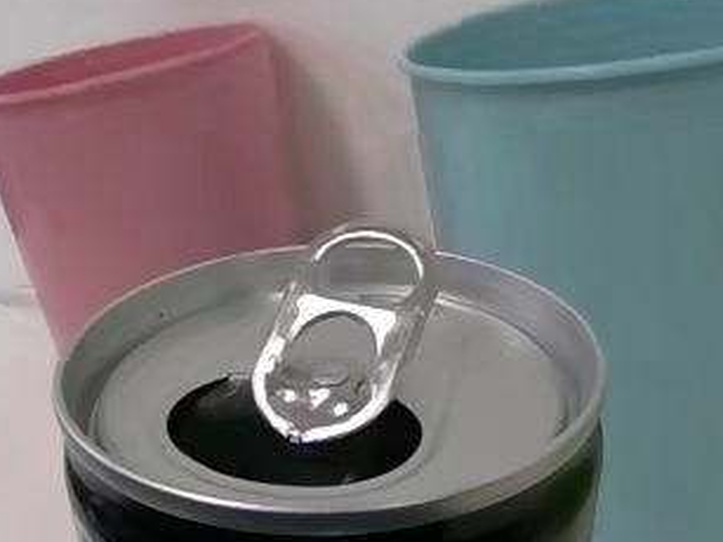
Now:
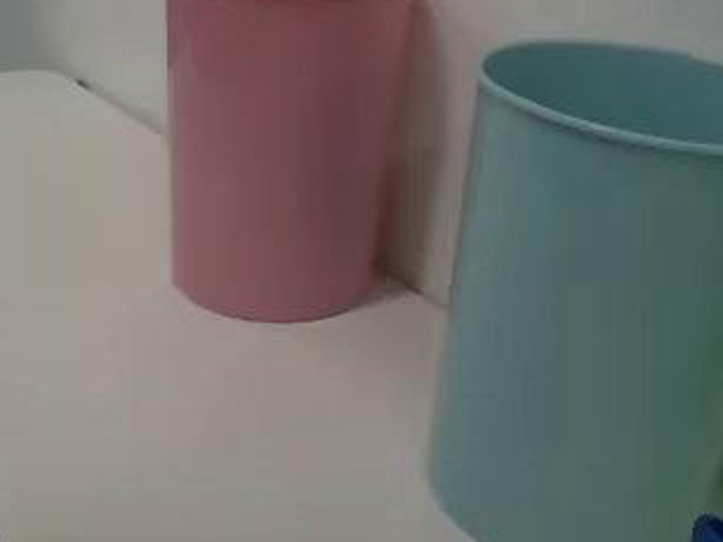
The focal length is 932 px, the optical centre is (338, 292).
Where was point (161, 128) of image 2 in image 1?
[32, 303]
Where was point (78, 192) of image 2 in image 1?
out of view
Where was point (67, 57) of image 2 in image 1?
out of view
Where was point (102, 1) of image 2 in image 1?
out of view
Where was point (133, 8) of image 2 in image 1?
out of view
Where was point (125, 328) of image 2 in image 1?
out of view
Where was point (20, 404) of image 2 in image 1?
out of view
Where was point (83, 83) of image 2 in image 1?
out of view
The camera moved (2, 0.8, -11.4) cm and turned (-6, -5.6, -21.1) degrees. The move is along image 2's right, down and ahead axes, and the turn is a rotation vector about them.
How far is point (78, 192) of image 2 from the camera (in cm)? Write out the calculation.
Match in image 1: out of view, so can't triangulate
Depth by eye ~ 80.1 cm
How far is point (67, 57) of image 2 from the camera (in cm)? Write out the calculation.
Match in image 1: out of view, so can't triangulate
Depth by eye ~ 102.3 cm
